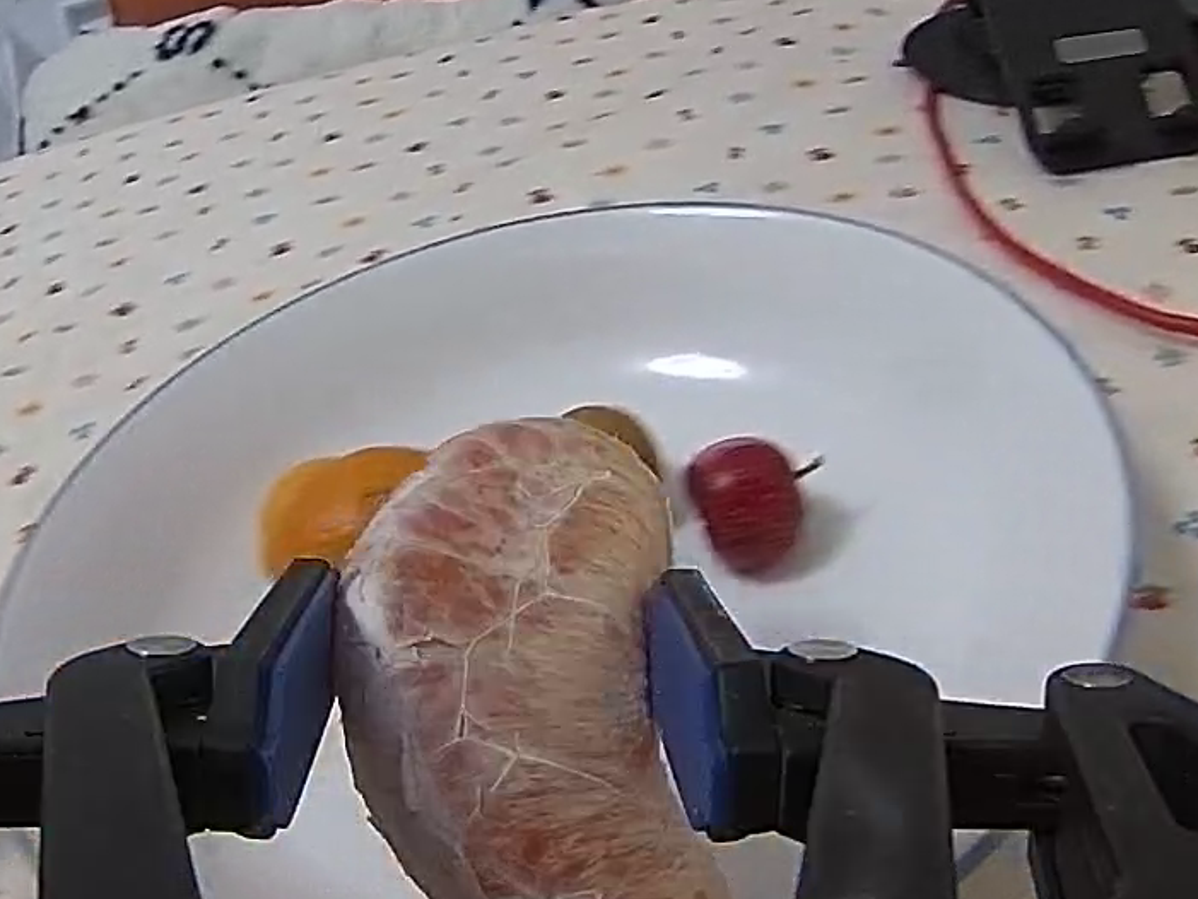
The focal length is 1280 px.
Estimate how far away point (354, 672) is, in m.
0.121
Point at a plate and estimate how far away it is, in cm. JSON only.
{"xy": [963, 542], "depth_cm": 21.5}
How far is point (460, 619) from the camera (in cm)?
12.1
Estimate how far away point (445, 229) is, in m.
0.397
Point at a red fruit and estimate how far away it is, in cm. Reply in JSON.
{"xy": [744, 487], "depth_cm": 23.2}
